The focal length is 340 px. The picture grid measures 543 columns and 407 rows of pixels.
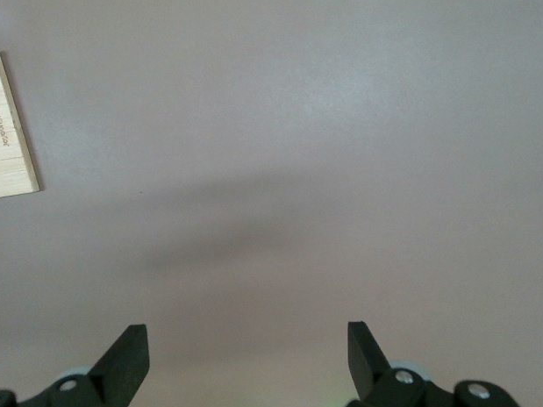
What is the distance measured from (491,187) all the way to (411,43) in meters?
0.273

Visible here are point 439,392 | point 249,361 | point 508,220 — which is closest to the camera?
point 439,392

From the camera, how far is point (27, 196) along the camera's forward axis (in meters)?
0.611

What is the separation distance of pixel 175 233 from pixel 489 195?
0.549 m

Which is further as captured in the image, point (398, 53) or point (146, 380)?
point (146, 380)

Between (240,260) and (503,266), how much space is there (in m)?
0.467

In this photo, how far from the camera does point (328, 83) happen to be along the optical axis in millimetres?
546

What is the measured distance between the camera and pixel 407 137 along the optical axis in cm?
55.8

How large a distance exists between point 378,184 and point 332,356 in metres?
0.339

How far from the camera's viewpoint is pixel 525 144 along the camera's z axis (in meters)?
0.550

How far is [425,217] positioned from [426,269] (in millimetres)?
96

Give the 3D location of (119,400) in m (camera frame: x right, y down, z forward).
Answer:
(-0.056, 0.073, 0.125)

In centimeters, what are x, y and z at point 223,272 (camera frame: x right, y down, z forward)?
(-8.8, 12.6, 62.3)

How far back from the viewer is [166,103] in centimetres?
56.6

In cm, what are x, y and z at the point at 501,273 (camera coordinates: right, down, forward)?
(40.9, 12.4, 59.6)

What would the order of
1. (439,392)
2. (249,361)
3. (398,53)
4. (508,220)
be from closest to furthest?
(439,392), (398,53), (508,220), (249,361)

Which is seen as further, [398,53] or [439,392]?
[398,53]

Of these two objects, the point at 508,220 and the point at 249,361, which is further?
the point at 249,361

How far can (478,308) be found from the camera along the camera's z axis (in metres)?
0.612

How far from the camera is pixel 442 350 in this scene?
0.634 meters

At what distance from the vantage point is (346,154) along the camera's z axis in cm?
56.8

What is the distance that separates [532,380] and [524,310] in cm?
14.8

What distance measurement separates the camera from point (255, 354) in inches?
25.76
